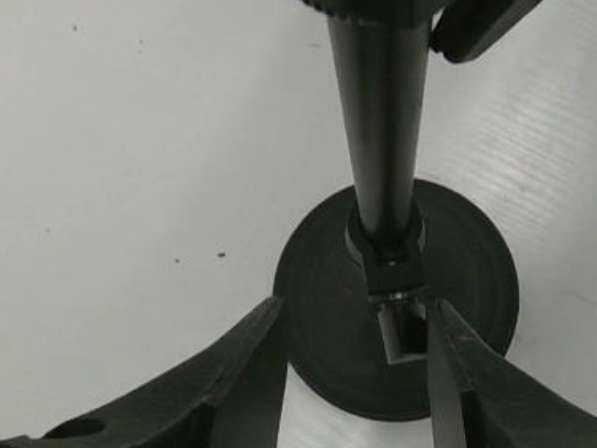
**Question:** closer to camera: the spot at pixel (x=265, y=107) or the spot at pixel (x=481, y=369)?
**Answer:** The spot at pixel (x=481, y=369)

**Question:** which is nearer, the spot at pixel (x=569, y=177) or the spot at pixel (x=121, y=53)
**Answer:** The spot at pixel (x=569, y=177)

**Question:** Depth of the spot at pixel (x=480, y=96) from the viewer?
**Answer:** 31.5 centimetres

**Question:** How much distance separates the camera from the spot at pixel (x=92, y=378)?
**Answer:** 32.2 centimetres

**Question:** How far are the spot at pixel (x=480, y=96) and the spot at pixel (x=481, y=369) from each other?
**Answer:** 24.7 centimetres

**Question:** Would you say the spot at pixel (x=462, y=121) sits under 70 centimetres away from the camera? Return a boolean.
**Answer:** True

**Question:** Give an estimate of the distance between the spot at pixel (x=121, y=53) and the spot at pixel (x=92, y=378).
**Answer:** 17.9 centimetres

